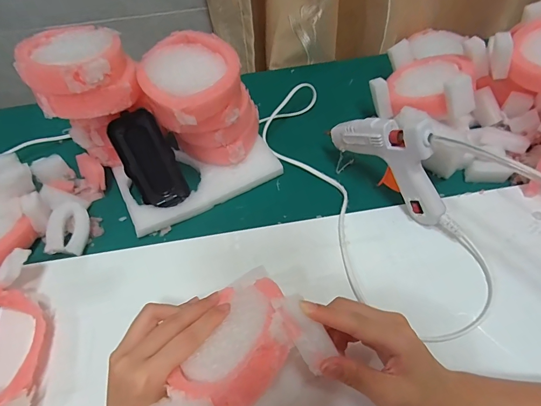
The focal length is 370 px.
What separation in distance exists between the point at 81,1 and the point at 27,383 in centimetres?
55.9

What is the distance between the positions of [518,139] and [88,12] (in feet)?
2.13

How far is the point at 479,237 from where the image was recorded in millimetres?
371

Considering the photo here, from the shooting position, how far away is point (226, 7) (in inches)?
21.30

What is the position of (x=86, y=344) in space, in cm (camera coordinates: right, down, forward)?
(-16.3, 12.5, 32.6)

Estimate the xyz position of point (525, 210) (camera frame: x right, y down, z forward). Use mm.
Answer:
(271, 8, 392)

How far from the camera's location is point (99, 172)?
1.368 ft

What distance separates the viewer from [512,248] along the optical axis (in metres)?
0.37

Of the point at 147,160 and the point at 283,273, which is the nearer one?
the point at 283,273

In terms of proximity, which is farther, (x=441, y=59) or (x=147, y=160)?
(x=441, y=59)

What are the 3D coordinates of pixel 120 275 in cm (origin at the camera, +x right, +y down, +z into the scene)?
(-14.7, 7.0, 36.2)

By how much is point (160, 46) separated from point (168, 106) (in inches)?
3.34

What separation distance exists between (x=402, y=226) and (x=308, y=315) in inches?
7.69

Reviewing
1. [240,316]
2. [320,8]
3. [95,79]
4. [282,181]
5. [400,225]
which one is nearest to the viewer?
[240,316]

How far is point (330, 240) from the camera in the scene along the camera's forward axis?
380 millimetres

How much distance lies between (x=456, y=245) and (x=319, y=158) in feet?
0.60

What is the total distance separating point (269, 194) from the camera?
16.94 inches

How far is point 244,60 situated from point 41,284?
1.380ft

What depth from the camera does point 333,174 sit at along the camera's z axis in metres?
0.44

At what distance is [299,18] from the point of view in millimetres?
512

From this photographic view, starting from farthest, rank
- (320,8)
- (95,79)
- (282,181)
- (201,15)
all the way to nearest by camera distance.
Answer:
1. (201,15)
2. (320,8)
3. (282,181)
4. (95,79)

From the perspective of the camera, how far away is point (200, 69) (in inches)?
14.46

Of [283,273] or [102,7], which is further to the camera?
[102,7]
